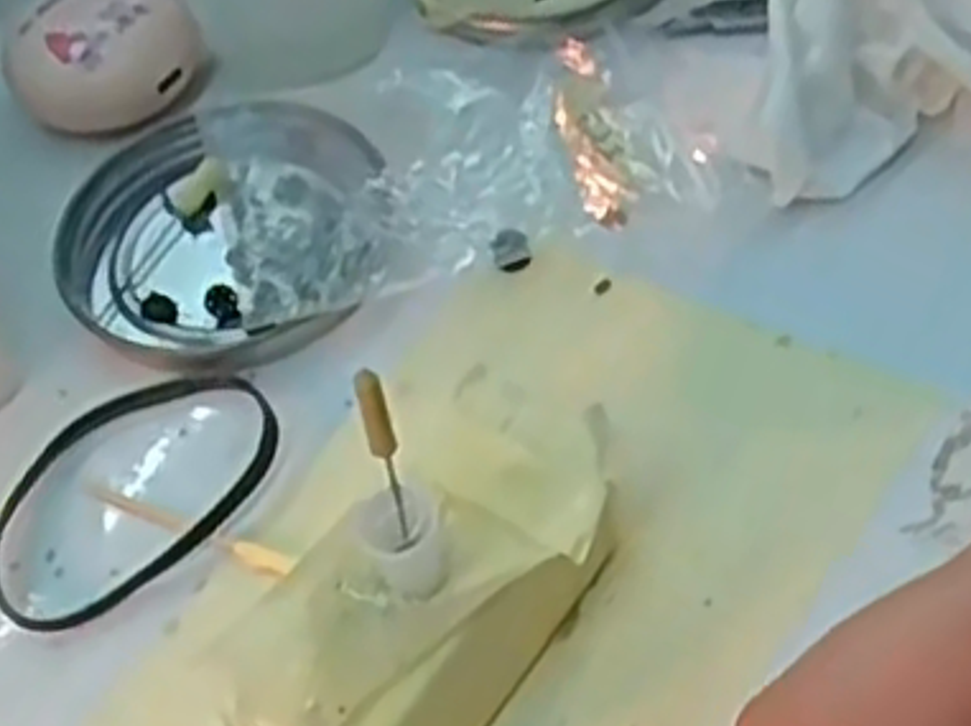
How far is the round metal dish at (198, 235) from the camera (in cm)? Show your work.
Opposite edges: (54, 237), (376, 235)
Physical size ≈ 7.7 cm
Size in pixels = sqrt((376 - 54)^2 + (237 - 235)^2) = 322 px
Focal length ≈ 1430 px
Depth = focal length * physical size / size in pixels = 1430 * 7.7 / 322 = 34.2 cm
